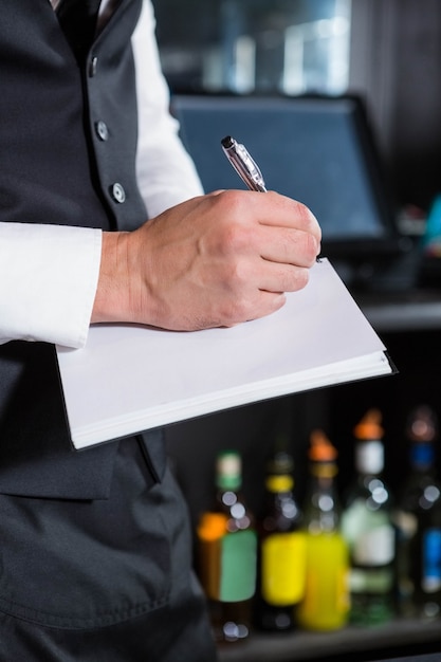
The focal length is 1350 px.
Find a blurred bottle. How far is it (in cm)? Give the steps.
Position in the image: (369, 528)
Opposite edges: (367, 411), (371, 623)
Apparent size = sqrt((371 - 367)^2 + (623 - 411)^2) = 212 px
Actual size: about 27.8 cm
Distance = focal length * actual size / apparent size = 1350 * 27.8 / 212 = 177.0 cm
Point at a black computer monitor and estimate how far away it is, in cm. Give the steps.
Position in the image: (300, 161)
Opposite edges: (178, 95), (393, 216)
Apparent size = sqrt((393 - 178)^2 + (216 - 95)^2) = 247 px
Actual size: about 32.3 cm
Distance = focal length * actual size / apparent size = 1350 * 32.3 / 247 = 176.5 cm
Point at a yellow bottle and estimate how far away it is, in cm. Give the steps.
Position in the image: (324, 545)
Opposite edges: (319, 430), (326, 629)
Apparent size = sqrt((326 - 319)^2 + (629 - 430)^2) = 199 px
Actual size: about 26.0 cm
Distance = focal length * actual size / apparent size = 1350 * 26.0 / 199 = 176.4 cm
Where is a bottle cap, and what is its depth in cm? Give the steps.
Position in the image: (228, 470)
Opposite edges: (227, 489), (230, 451)
Apparent size = sqrt((230 - 227)^2 + (489 - 451)^2) = 38 px
Actual size: about 4.8 cm
Distance = focal length * actual size / apparent size = 1350 * 4.8 / 38 = 170.5 cm
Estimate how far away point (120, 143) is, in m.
1.202
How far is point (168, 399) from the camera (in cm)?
107.6
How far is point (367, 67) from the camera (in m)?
2.030
